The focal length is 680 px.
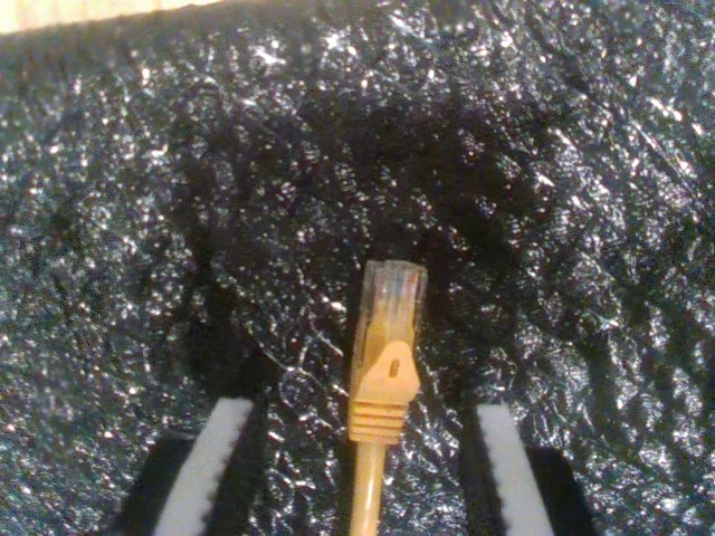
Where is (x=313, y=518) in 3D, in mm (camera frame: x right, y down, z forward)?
(-12, 60, 163)

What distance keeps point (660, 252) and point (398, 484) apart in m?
0.08

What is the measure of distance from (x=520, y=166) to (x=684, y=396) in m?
0.07

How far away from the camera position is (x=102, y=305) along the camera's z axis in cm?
13.9

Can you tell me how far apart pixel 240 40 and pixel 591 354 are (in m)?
0.10

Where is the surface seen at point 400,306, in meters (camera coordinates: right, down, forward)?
(0.007, 0.008, 0.140)

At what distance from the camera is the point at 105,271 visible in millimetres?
137

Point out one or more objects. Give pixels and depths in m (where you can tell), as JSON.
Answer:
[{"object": "cable", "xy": [378, 369]}, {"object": "black foam mat", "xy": [134, 200], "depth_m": 0.133}]

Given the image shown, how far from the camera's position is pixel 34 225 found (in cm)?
13.3

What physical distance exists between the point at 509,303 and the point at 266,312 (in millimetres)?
52

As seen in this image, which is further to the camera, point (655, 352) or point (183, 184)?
point (655, 352)

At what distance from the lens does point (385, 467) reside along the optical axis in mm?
159

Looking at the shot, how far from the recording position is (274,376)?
148mm

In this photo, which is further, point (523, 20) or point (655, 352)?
point (655, 352)

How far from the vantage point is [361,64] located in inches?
5.05

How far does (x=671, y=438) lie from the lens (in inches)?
6.43

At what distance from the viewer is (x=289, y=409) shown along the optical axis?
0.15 meters
